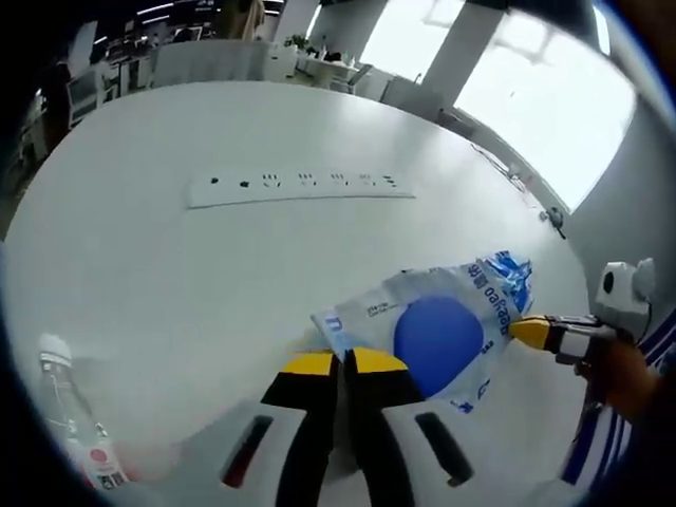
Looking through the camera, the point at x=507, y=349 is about 18.9 cm away.
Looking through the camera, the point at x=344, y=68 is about 231.1 cm away.
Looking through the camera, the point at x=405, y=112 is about 81.7 cm away.
